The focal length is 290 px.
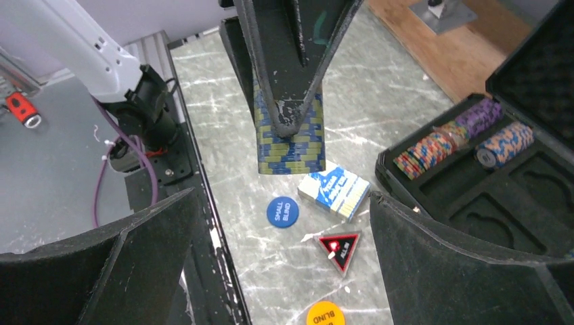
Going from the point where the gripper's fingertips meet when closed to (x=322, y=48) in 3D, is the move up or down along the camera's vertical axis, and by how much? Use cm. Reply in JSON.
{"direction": "up", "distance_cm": 7.5}

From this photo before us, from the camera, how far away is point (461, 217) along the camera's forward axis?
37.9 cm

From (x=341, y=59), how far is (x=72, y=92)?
569mm

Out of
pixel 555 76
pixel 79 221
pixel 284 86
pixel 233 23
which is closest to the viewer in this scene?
pixel 284 86

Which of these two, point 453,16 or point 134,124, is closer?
point 134,124

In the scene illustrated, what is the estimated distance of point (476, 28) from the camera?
0.567 m

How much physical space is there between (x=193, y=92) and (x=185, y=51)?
4.96 inches

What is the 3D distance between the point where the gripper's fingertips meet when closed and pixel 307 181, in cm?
30.1

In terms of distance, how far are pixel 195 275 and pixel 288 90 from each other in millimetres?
367

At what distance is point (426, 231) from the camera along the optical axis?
0.300 feet

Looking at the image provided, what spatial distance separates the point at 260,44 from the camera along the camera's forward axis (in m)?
0.138

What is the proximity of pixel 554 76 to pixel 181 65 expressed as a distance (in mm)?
646

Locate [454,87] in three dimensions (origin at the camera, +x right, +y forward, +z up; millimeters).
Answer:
(285, 511, 129)

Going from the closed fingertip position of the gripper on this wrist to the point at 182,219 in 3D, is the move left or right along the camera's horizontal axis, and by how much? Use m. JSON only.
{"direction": "left", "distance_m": 0.043}

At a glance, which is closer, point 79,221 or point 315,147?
point 315,147

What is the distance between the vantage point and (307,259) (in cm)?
41.6

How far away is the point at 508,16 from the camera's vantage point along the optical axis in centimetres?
57.3

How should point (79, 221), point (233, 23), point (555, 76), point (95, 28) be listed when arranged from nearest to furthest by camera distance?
point (233, 23)
point (95, 28)
point (555, 76)
point (79, 221)

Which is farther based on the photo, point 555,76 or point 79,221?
point 79,221

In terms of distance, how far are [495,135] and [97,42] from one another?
1.723 feet

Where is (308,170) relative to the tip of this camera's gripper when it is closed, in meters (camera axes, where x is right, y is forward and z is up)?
(0.015, 0.009, 0.014)

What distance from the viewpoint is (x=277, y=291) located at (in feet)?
1.314

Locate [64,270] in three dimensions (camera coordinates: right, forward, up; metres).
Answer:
(-0.050, 0.064, -0.024)

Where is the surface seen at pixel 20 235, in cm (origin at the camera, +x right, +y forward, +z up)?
(-44.7, 47.8, -12.2)

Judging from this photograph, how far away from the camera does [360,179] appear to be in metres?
0.441

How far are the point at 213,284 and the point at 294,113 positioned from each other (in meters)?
0.350

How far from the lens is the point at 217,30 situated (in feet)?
2.250
